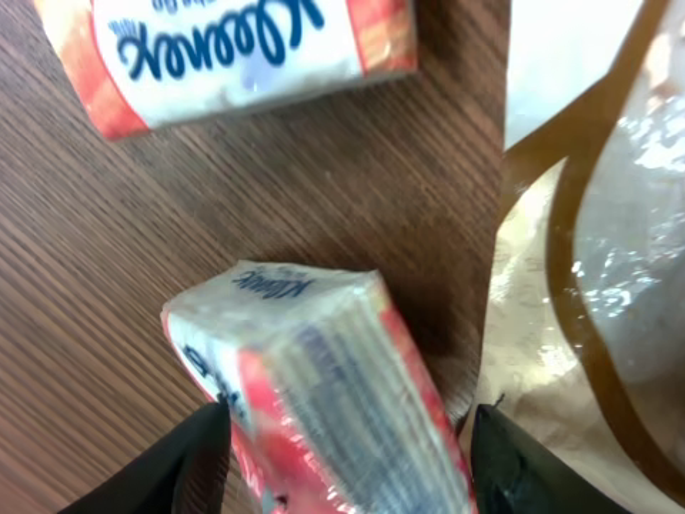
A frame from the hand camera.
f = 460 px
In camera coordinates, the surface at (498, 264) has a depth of 0.094 m.
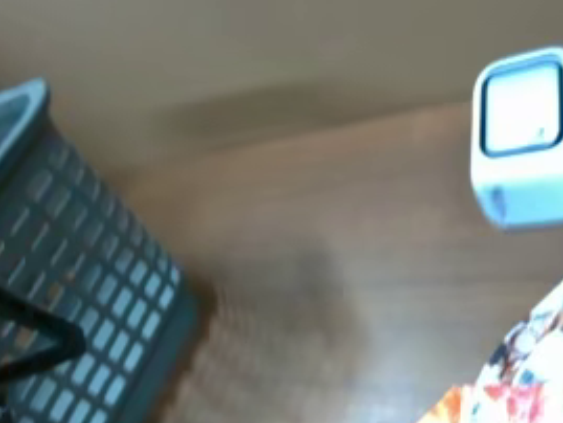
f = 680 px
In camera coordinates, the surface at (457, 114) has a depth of 0.695 m.
